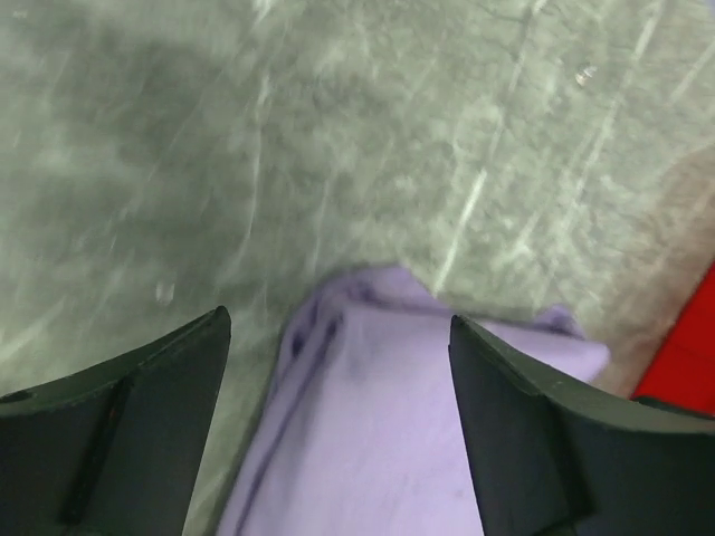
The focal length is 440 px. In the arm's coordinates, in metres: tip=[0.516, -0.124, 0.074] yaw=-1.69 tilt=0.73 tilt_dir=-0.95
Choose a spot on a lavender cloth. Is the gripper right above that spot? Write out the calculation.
Lavender cloth: pixel (355, 455)
Spot straight below the gripper: (271, 266)
Gap right in the picture ~ 0.034 m
Gap up in the picture ~ -0.116 m
Picture right, in the arm's axes = (cos(yaw), sin(yaw)) = (cos(-1.69), sin(-1.69)) = (-0.119, -0.993)
Picture up, in the arm's axes = (-sin(yaw), cos(yaw)) = (0.993, -0.119)
Move = gap right * picture right + gap up * picture up = 0.034 * (-0.119, -0.993) + (-0.116) * (0.993, -0.119) = (-0.119, -0.020) m
Target = tip + move = (0.516, -0.124) + (-0.119, -0.020) = (0.397, -0.144) m
Length of the move = sqrt((-0.119)**2 + (-0.020)**2) = 0.121 m
Lined up (within 0.02 m)? 0.121 >= 0.02, so no
